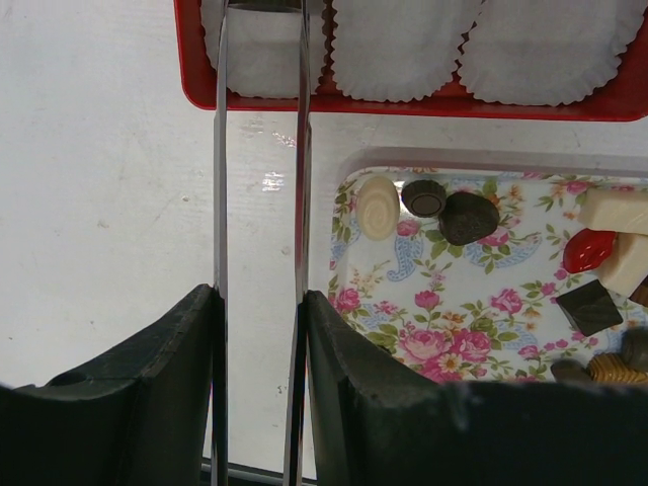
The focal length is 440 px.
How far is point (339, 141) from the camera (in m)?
0.26
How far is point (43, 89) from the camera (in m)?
0.28
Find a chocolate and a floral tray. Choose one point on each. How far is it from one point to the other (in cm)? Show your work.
Chocolate: pixel (586, 304), depth: about 25.7 cm
Floral tray: pixel (450, 304), depth: about 29.1 cm
Offset in the image plane: about 6.9 cm
Depth offset = 29.1 - 25.7 = 3.4 cm
Distance = sqrt(offset in the image plane^2 + depth offset^2) = sqrt(6.9^2 + 3.4^2) = 7.7 cm
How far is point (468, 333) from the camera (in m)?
0.30
